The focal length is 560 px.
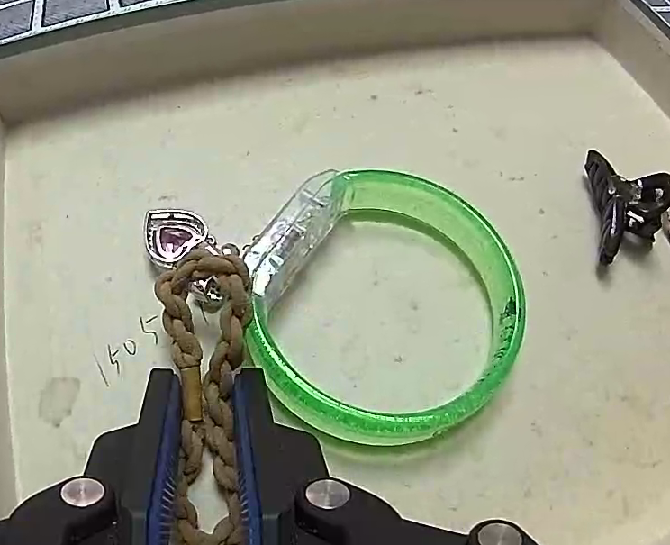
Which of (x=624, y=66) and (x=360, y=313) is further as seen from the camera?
(x=624, y=66)

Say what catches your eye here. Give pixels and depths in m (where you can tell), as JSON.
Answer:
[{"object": "heart pendant", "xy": [175, 238], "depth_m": 0.146}, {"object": "green bangle", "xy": [392, 303]}, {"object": "braided brown cord bracelet", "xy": [203, 339]}, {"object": "cream tray", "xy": [384, 59], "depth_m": 0.213}]

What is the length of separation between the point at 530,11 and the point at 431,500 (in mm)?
209

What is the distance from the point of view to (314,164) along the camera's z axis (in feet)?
0.584

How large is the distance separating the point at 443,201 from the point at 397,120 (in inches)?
1.94

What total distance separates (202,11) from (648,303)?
0.182 meters

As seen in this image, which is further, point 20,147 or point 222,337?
point 20,147

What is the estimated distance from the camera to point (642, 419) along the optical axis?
143 millimetres

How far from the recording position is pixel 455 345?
14.8 cm

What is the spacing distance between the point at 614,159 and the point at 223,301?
0.162 metres

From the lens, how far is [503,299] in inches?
5.76

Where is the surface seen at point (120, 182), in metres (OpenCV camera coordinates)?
(-0.068, -0.029, 0.167)

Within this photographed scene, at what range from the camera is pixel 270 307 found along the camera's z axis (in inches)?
5.61

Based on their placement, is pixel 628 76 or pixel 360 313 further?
pixel 628 76

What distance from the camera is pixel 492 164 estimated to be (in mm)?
187

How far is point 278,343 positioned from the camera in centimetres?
14.2

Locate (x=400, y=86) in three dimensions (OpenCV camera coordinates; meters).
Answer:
(0.027, -0.070, 0.205)

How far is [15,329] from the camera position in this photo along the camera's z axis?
13.6cm
